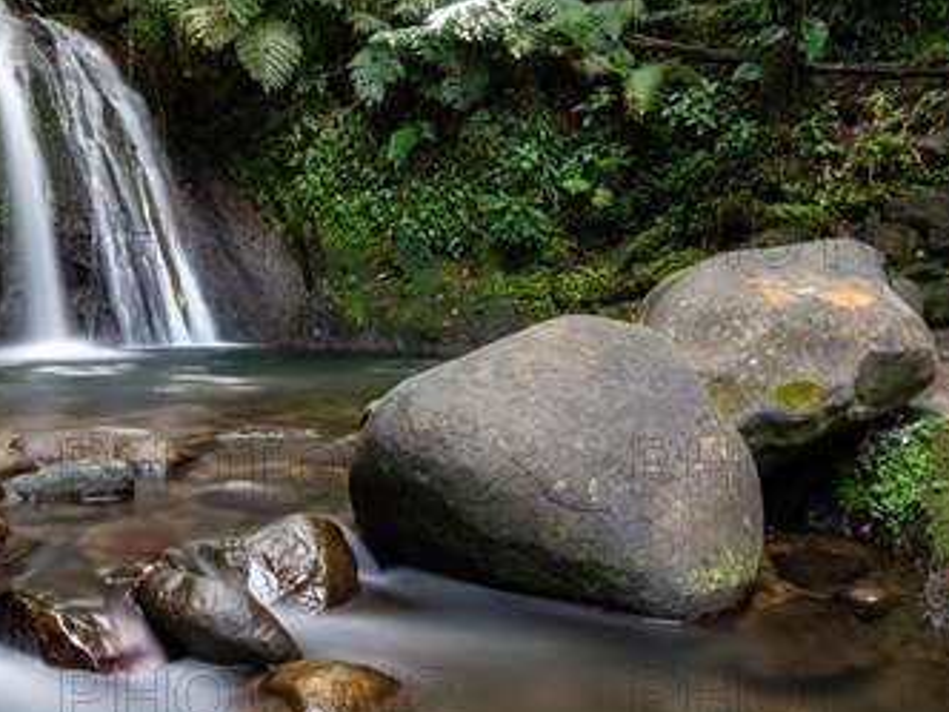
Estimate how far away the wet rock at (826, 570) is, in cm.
326.9
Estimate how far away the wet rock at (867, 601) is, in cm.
297.3
